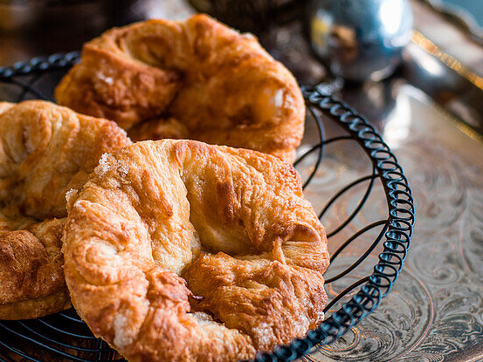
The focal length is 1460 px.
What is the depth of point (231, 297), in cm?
47.1
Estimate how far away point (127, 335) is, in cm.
45.8
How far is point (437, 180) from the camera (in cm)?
58.2
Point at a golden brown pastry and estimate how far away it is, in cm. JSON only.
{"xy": [194, 256], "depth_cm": 49.1}
